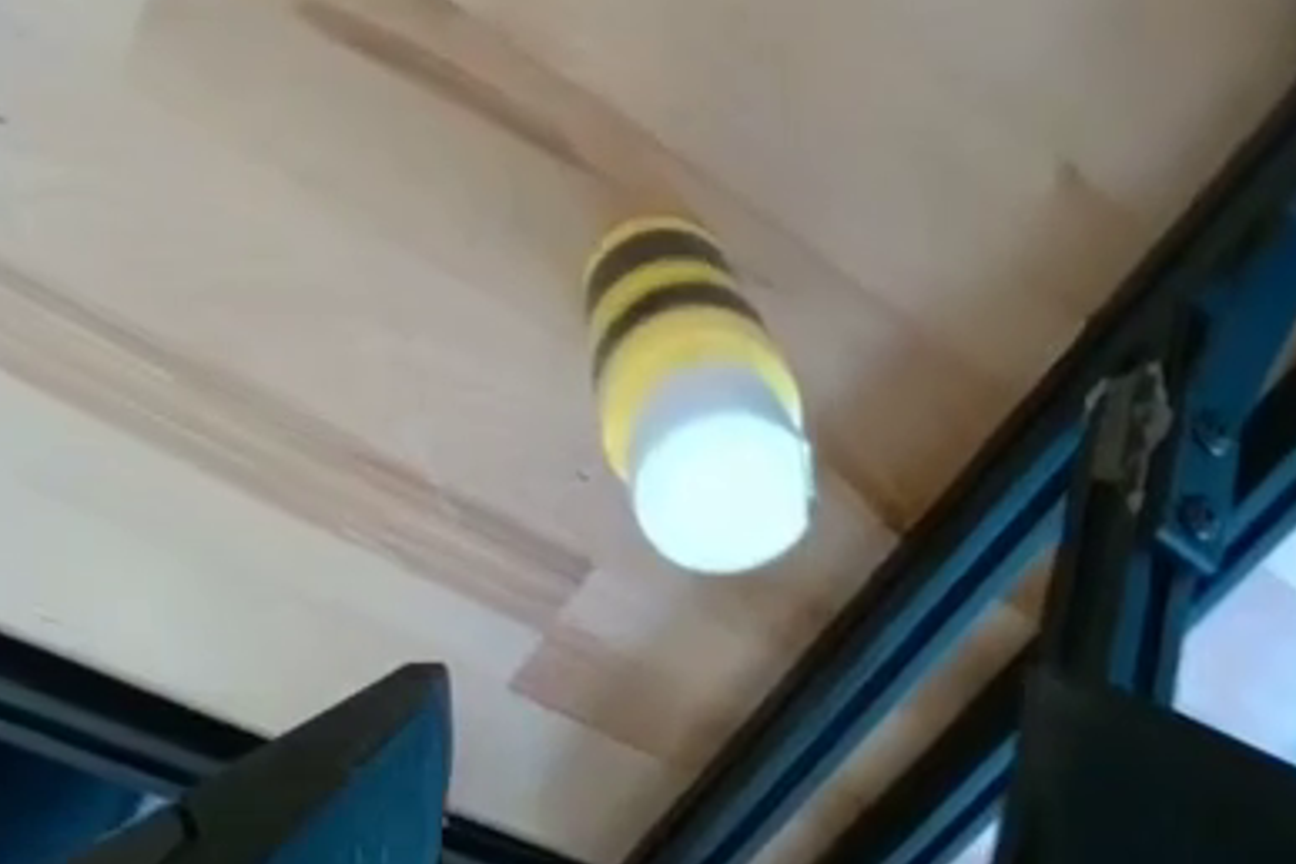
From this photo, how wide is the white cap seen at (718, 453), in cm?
About 2.7 centimetres, judging by the image.
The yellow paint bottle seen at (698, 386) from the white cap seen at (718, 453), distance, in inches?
Around 0.5 inches.
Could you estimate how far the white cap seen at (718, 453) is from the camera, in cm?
The white cap seen at (718, 453) sits about 15.4 centimetres away.
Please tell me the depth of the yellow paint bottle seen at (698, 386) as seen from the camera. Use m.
Its depth is about 0.161 metres.
